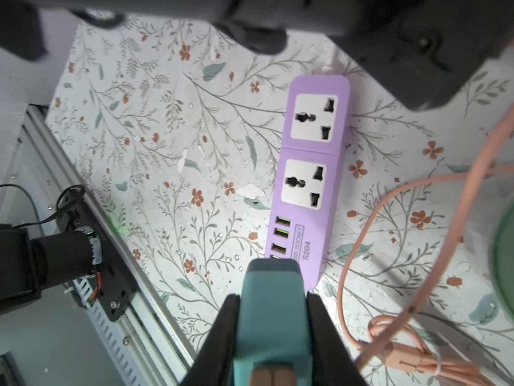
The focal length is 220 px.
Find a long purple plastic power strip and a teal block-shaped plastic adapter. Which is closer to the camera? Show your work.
Long purple plastic power strip: pixel (312, 154), depth ≈ 18.5 cm
Teal block-shaped plastic adapter: pixel (272, 331), depth ≈ 7.3 cm
Depths: 7.3 < 18.5
Closer: teal block-shaped plastic adapter
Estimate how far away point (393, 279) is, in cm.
18.3
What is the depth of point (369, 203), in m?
0.19
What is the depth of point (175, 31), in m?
0.28
